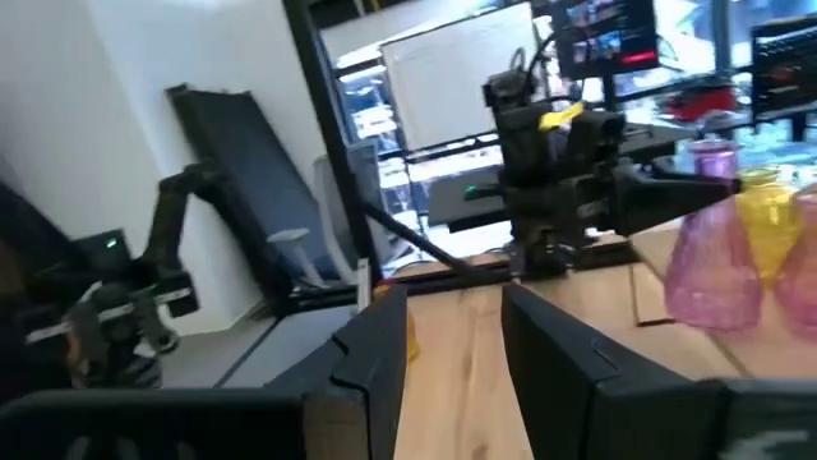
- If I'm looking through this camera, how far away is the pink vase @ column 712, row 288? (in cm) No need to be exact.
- 33 cm.
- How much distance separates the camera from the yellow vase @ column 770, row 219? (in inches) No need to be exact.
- Looks like 15 in.
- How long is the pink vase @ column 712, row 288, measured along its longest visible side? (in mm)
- Estimated 98 mm.
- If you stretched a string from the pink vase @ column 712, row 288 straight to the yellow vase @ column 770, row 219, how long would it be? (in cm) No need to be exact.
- approx 12 cm
